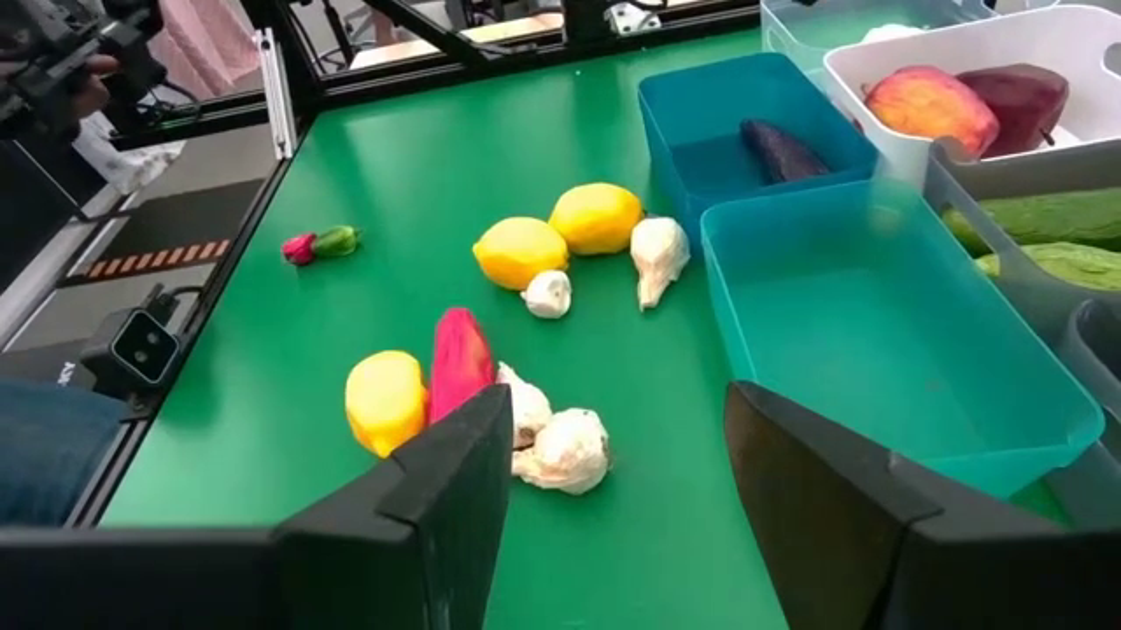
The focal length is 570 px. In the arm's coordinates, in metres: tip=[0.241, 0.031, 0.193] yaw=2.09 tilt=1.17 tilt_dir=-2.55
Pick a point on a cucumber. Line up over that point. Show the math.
Cucumber: at (1064, 217)
Where the gripper would land: below the picture
Error right in the picture ≈ 0.263 m
Error up in the picture ≈ 0.214 m
Picture right, in the arm's axes = (cos(yaw), sin(yaw)) = (cos(2.09), sin(2.09)) = (-0.496, 0.868)
Picture up, in the arm's axes = (-sin(yaw), cos(yaw)) = (-0.868, -0.496)
Move = error right × picture right + error up × picture up = 0.263 × (-0.496, 0.868) + 0.214 × (-0.868, -0.496) = (-0.316, 0.122) m
New position = tip + move = (0.241, 0.031) + (-0.316, 0.122) = (-0.075, 0.153) m
Distance to move = √((-0.316)² + 0.122²) = 0.339 m
Lined up to begin with (within 0.02 m)? 0.339 ≥ 0.02, so no
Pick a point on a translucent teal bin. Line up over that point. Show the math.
Translucent teal bin: at (869, 326)
Where the gripper would land: below the picture
Error right in the picture ≈ 0.147 m
Error up in the picture ≈ 0.179 m
Picture right, in the arm's axes = (cos(yaw), sin(yaw)) = (cos(2.09), sin(2.09)) = (-0.496, 0.868)
Picture up, in the arm's axes = (-sin(yaw), cos(yaw)) = (-0.868, -0.496)
Move = error right × picture right + error up × picture up = 0.147 × (-0.496, 0.868) + 0.179 × (-0.868, -0.496) = (-0.228, 0.039) m
New position = tip + move = (0.241, 0.031) + (-0.228, 0.039) = (0.013, 0.070) m
Distance to move = √((-0.228)² + 0.039²) = 0.231 m
Lined up to begin with (within 0.02 m)? 0.231 ≥ 0.02, so no
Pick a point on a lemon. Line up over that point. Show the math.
Lemon: at (519, 251)
Where the gripper would land: below the picture
Error right in the picture ≈ -0.067 m
Error up in the picture ≈ 0.254 m
Picture right, in the arm's axes = (cos(yaw), sin(yaw)) = (cos(2.09), sin(2.09)) = (-0.496, 0.868)
Picture up, in the arm's axes = (-sin(yaw), cos(yaw)) = (-0.868, -0.496)
Move = error right × picture right + error up × picture up = -0.067 × (-0.496, 0.868) + 0.254 × (-0.868, -0.496) = (-0.187, -0.184) m
New position = tip + move = (0.241, 0.031) + (-0.187, -0.184) = (0.054, -0.153) m
Distance to move = √((-0.187)² + (-0.184)²) = 0.262 m
Lined up to begin with (within 0.02 m)? 0.262 ≥ 0.02, so no
